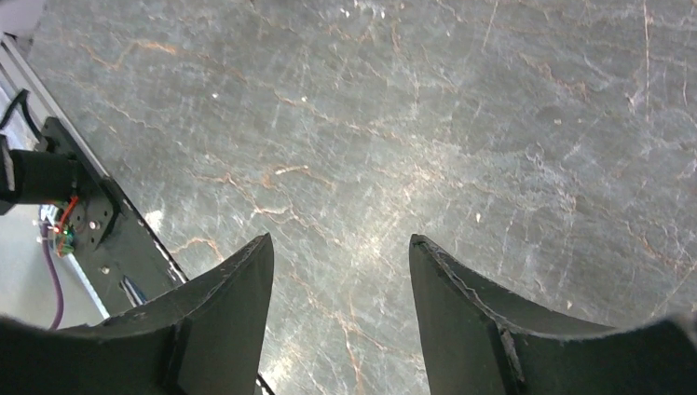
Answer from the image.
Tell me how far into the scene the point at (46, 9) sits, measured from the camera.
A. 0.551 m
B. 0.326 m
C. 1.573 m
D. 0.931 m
A
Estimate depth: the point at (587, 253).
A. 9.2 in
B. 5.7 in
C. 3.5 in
A
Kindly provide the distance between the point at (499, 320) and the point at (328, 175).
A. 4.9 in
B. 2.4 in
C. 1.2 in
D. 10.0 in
D
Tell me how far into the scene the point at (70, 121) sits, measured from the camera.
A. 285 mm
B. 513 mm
B
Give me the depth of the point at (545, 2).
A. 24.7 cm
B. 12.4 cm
A
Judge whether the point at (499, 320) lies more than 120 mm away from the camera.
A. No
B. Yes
A
